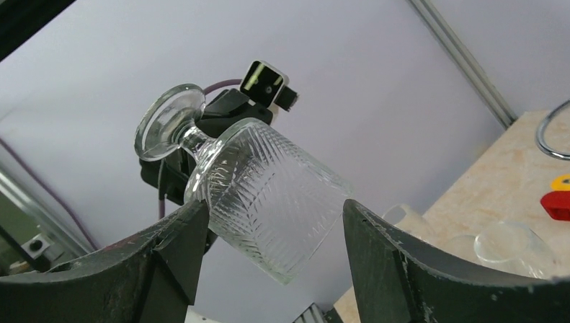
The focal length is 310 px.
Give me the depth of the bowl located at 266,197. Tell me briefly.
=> About 7 inches.
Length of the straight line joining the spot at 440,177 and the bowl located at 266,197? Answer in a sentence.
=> My estimate is 32 inches.
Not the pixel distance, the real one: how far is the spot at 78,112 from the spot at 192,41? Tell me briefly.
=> Somewhere around 12 inches.
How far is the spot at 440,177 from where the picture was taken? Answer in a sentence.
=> The camera is 34 inches from the spot at 440,177.
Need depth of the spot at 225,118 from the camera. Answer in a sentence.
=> It's 11 inches away.
